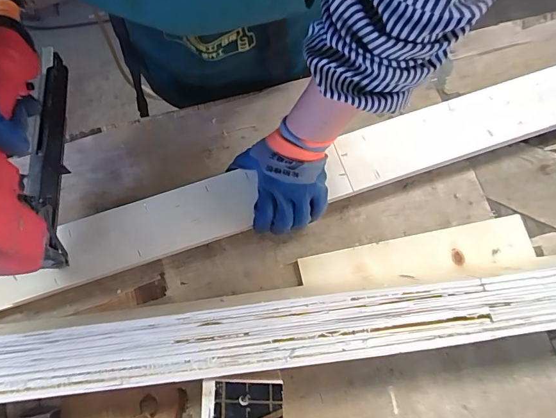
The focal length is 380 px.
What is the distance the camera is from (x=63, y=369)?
0.395 m

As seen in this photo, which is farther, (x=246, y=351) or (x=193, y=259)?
(x=193, y=259)

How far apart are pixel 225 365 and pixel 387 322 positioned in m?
0.184

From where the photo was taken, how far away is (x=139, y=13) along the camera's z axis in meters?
0.258

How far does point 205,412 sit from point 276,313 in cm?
13.0

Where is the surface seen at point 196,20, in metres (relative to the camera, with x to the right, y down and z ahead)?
(-0.057, -0.127, 0.251)

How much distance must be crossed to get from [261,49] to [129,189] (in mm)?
271

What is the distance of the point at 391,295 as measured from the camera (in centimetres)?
43.7

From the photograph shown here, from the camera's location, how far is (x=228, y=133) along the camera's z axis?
1.873 ft

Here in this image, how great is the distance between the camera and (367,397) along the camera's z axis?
0.493 metres

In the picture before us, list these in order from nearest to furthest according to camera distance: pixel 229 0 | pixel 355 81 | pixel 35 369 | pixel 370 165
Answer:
pixel 229 0 < pixel 355 81 < pixel 35 369 < pixel 370 165

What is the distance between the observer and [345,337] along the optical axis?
430 mm

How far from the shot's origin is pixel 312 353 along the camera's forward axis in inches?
16.79

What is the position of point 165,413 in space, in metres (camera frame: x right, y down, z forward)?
(-0.145, 0.259, 0.477)

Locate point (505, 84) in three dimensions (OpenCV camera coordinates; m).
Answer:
(0.321, -0.179, 0.582)

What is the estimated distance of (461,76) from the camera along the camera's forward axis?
61.7cm

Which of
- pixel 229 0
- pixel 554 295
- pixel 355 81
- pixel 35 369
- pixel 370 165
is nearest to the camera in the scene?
pixel 229 0

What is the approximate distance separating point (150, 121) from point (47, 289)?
0.277 m

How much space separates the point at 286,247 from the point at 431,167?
0.230 m

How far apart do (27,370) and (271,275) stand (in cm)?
30.6

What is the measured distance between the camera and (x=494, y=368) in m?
0.505

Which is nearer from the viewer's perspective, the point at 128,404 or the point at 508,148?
the point at 128,404

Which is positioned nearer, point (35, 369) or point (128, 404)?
point (35, 369)
